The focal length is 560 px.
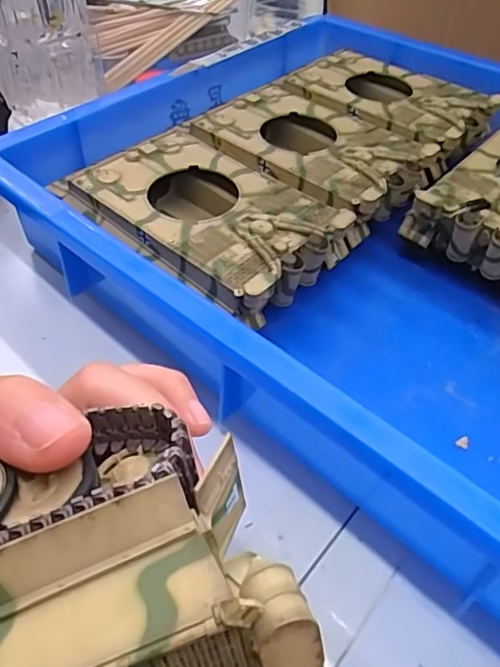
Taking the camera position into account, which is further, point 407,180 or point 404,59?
point 404,59

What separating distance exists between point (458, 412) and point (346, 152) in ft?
0.587

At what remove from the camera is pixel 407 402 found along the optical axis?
0.302 m

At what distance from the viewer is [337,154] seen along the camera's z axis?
1.194ft

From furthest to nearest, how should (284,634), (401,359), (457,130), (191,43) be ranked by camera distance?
(191,43), (457,130), (401,359), (284,634)

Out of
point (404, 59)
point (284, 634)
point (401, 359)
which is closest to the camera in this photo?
point (284, 634)

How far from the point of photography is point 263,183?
13.33 inches

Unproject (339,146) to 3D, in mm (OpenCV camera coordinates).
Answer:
(62, -130, 375)

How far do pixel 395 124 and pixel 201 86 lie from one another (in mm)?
152

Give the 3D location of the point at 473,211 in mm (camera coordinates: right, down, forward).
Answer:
(131, -72, 323)

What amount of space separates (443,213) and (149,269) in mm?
180

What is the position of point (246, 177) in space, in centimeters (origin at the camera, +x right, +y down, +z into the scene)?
(-0.2, -9.9, 34.4)

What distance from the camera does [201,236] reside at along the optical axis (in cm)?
30.2

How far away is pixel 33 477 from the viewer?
115 mm

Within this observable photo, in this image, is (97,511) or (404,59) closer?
(97,511)

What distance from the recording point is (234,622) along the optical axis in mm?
89

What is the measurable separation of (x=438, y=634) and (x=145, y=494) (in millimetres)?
190

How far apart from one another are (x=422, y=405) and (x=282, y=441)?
7.8cm

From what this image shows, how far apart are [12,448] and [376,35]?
49.0 cm

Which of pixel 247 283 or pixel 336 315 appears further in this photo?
pixel 336 315

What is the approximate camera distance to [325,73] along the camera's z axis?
44.9 cm

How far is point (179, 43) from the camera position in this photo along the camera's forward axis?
1.707 feet

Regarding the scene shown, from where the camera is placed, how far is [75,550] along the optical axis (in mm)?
98
